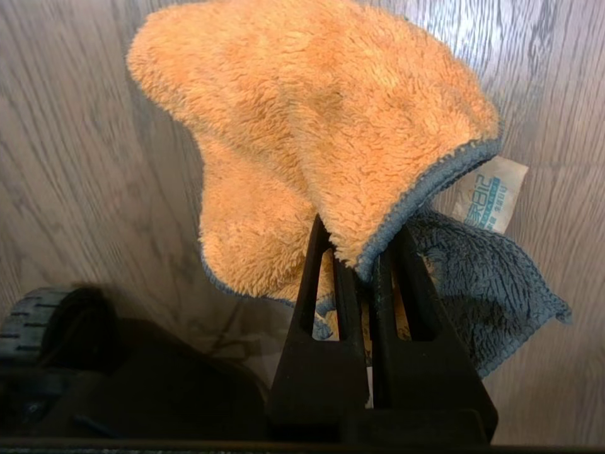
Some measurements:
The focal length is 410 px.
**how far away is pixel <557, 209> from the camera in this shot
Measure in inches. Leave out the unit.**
17

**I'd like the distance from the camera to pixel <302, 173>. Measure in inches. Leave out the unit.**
5

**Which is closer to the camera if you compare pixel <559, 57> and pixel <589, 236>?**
pixel <559, 57>

